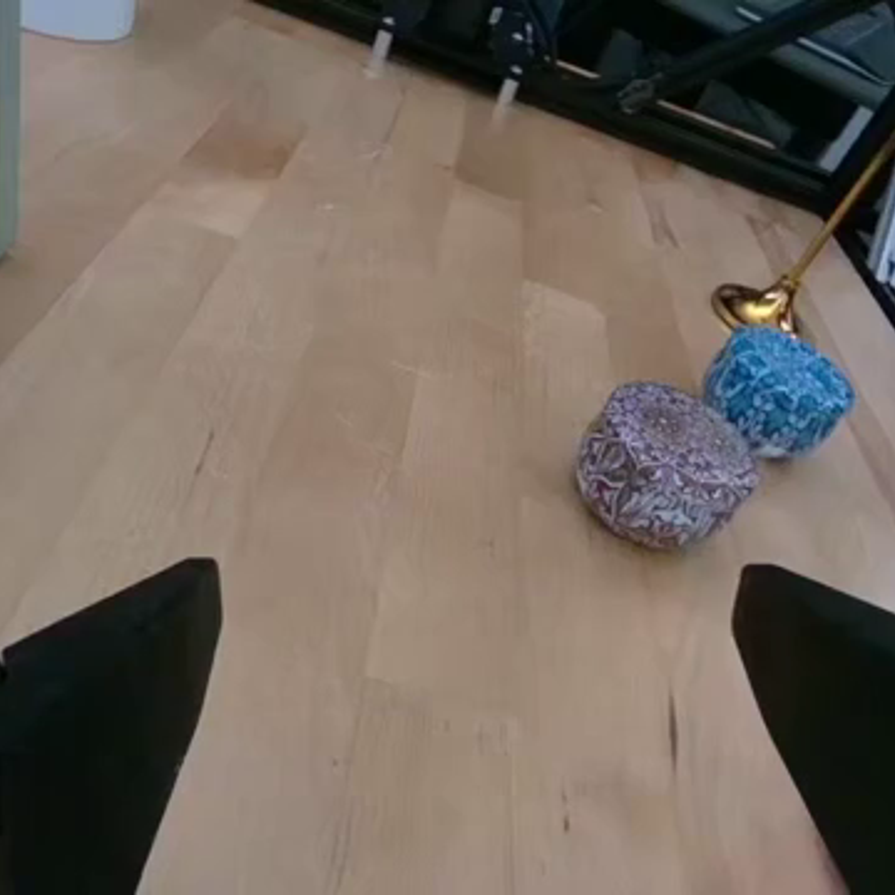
Should a hand pushing the round blue patterned candle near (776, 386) toward the gripper rest on its right side, camera's view? yes
From the camera's view, which way, left or right, would the gripper need to slide to meet the round blue patterned candle? right
